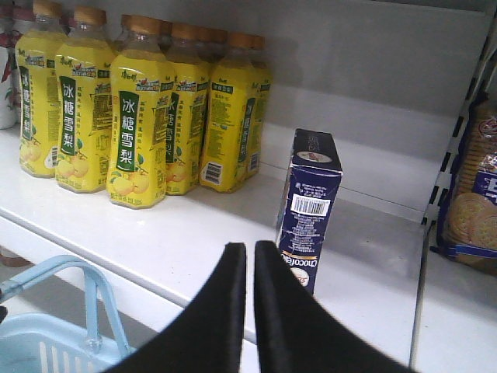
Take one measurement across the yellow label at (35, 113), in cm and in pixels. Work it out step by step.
Actual size ≈ 17.7 cm
Edges: (31, 174), (41, 32)
Size in the image = √((41 - 31)² + (174 - 32)²) = 142 px
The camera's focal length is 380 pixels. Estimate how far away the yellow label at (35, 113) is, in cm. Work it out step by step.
Depth = focal length × actual size / size in the image = 380 × 17.7 / 142 = 47.4 cm
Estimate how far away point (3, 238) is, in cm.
40.9
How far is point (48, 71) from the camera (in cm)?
45.6
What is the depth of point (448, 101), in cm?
49.5
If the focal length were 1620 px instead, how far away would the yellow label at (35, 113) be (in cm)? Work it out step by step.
Depth = focal length × actual size / size in the image = 1620 × 17.7 / 142 = 201.9 cm
